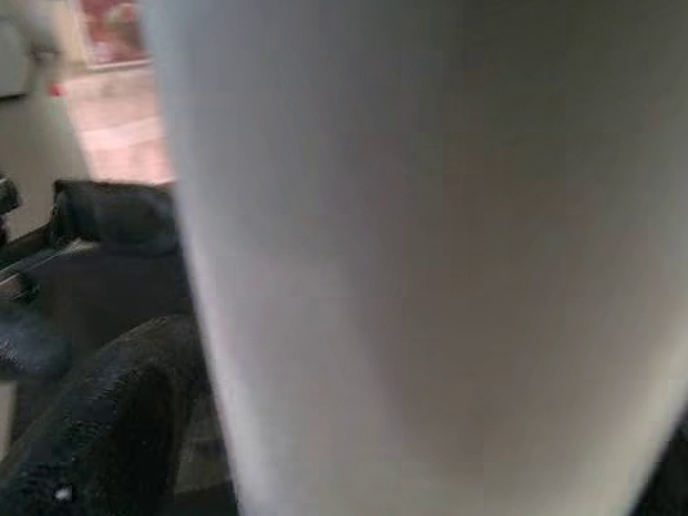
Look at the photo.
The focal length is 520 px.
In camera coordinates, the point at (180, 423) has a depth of 76 millimeters.
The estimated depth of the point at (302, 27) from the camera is 43 millimeters.
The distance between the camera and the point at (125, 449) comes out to 64 millimeters.
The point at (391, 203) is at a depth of 47 millimeters.
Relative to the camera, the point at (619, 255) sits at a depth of 50 millimeters.
